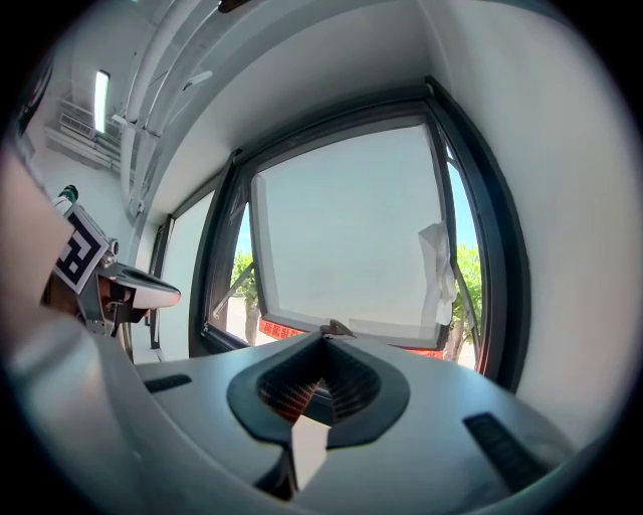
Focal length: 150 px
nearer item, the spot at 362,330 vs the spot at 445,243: spot at 445,243
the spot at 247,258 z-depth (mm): 708
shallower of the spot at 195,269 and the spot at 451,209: spot at 451,209
